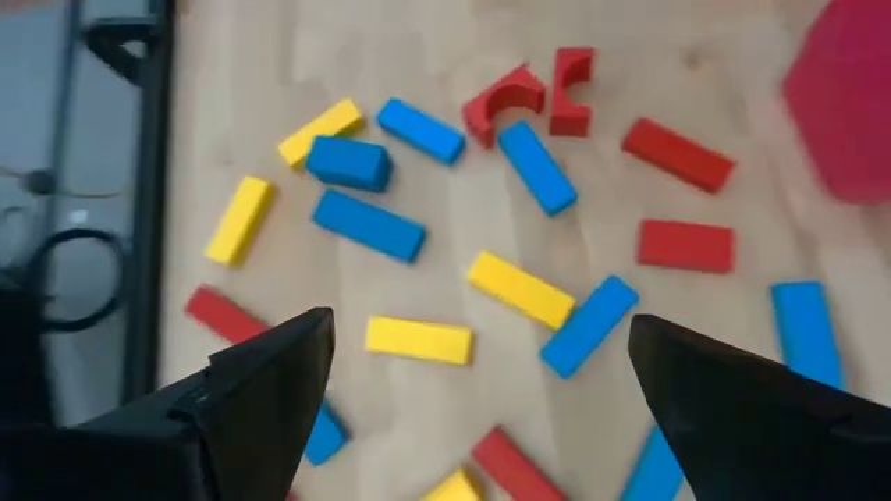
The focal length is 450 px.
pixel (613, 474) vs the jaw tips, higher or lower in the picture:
lower
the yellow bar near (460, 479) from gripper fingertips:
22 cm
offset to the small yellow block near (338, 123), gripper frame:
10 cm left, 3 cm up, 30 cm forward
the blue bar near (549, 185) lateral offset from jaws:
6 cm right
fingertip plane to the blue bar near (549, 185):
24 cm
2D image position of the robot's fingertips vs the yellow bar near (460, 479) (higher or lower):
higher
